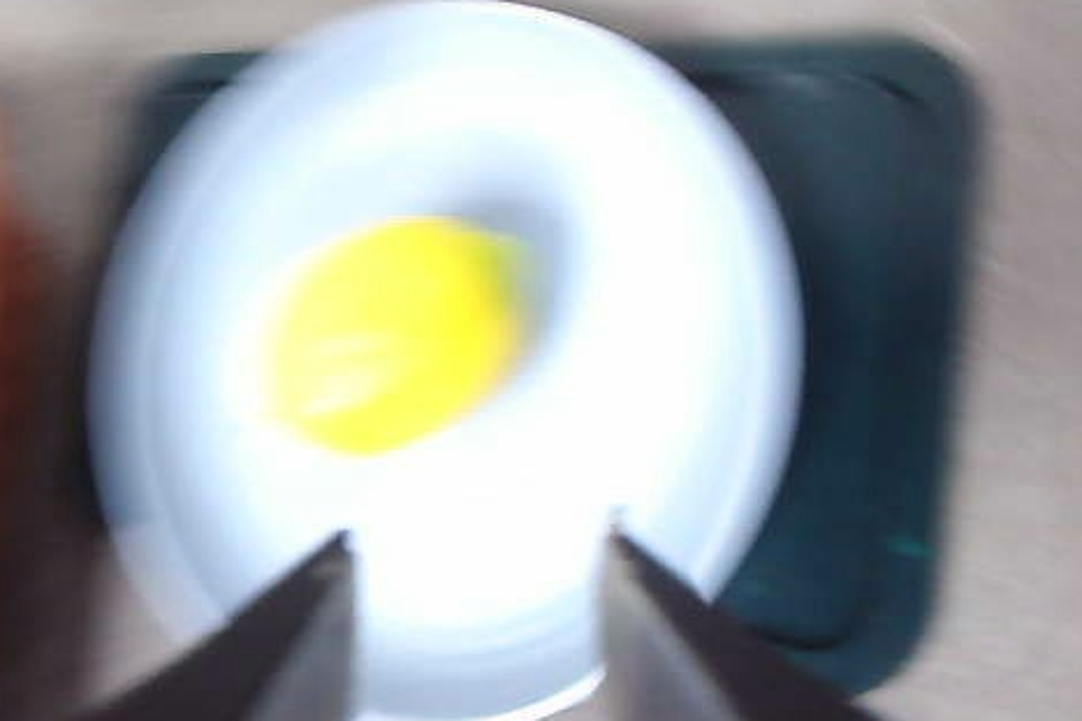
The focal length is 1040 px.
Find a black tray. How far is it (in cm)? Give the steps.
Location: (860, 126)
Edges: (810, 43), (887, 675)
Size in the image = √((887 − 810)² + (675 − 43)²) = 637 px
True size ≈ 15.6 cm
Depth = focal length × true size / size in the image = 1040 × 15.6 / 637 = 25.5 cm
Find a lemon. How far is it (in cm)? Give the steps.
Location: (401, 323)
Edges: (269, 336), (522, 336)
Size in the image = 522 − 269 = 253 px
True size ≈ 6.3 cm
Depth = focal length × true size / size in the image = 1040 × 6.3 / 253 = 25.9 cm
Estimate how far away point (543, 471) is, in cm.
27.9
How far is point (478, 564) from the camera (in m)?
0.283
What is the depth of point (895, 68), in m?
0.258
